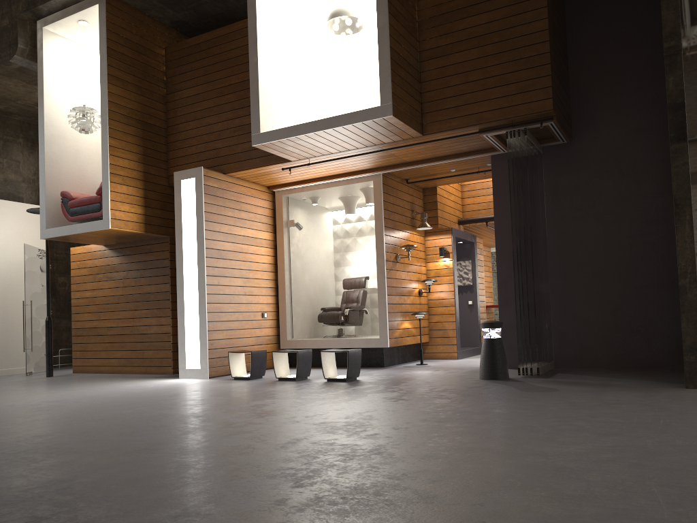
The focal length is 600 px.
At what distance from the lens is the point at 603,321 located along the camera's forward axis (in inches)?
310

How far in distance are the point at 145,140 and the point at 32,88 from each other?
2995 mm

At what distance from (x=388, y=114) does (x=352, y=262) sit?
15.9 feet

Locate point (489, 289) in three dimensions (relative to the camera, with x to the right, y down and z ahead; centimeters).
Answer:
(368, -7, 1570)

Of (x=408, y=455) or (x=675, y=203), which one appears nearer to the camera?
(x=408, y=455)

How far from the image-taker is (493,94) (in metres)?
7.23

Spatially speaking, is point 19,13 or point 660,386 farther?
point 19,13

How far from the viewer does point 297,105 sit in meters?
8.56

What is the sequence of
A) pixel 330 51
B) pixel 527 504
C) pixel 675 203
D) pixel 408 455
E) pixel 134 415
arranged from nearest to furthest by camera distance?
pixel 527 504, pixel 408 455, pixel 134 415, pixel 675 203, pixel 330 51

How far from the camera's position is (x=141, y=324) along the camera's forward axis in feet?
32.9

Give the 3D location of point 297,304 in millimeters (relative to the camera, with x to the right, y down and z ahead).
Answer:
(-880, 227, 10461)

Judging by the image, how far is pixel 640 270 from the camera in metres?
7.69

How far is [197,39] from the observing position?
9550mm

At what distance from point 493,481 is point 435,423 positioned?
5.20 feet

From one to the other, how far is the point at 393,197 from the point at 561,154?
2.67 metres

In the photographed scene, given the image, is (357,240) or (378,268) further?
(357,240)

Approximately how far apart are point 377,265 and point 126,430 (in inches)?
213

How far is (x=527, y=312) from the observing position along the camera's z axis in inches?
290

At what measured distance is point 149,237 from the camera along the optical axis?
974 centimetres

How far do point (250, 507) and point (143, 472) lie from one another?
0.96 metres

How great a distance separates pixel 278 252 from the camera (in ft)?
33.6

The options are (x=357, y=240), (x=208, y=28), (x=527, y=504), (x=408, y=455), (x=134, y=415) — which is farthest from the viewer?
(x=357, y=240)

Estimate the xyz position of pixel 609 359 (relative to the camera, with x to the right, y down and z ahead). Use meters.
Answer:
(3.39, 0.89, 7.84)
